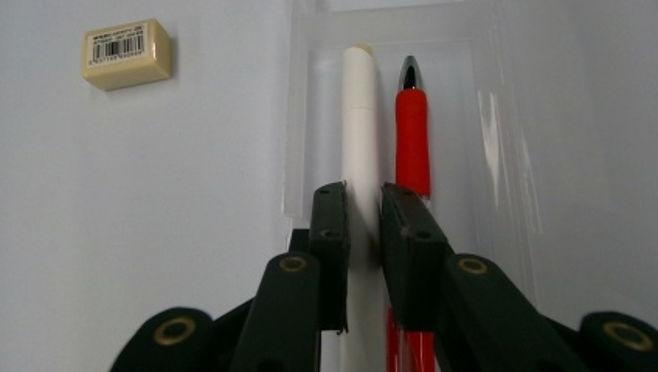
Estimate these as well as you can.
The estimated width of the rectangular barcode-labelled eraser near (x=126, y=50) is 1.0 inches.
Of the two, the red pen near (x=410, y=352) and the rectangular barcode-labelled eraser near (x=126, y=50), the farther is the rectangular barcode-labelled eraser.
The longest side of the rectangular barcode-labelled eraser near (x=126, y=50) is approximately 1.4 inches.
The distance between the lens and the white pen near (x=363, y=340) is 3.2 inches.
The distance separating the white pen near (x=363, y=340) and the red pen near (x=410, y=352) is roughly 0.5 inches.
